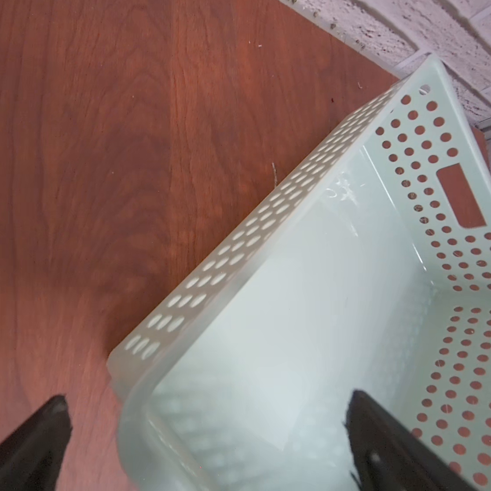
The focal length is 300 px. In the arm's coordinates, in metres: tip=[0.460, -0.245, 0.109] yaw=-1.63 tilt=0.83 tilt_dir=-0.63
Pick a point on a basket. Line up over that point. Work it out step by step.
Basket: at (359, 286)
Where the gripper would land: (134, 353)
Offset right in the picture: about 0.208 m
Offset up in the picture: about 0.038 m
Picture right, in the arm's axes = (cos(yaw), sin(yaw)) = (cos(-1.63), sin(-1.63)) = (-0.059, -0.998)
Picture up, in the arm's axes = (-sin(yaw), cos(yaw)) = (0.998, -0.059)
Move = offset right * picture right + offset up * picture up = 0.208 * (-0.059, -0.998) + 0.038 * (0.998, -0.059) = (0.026, -0.210) m
Goal = tip + move = (0.460, -0.245) + (0.026, -0.210) = (0.486, -0.455) m
Distance to move = sqrt(0.026^2 + (-0.210)^2) = 0.212 m
Lined up already (within 0.02 m)? 0.212 >= 0.02, so no
